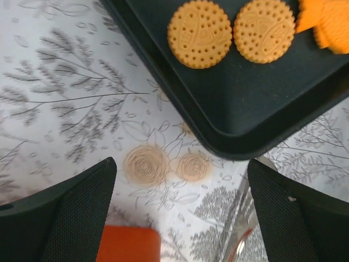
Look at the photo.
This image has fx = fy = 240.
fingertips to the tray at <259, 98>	9.3cm
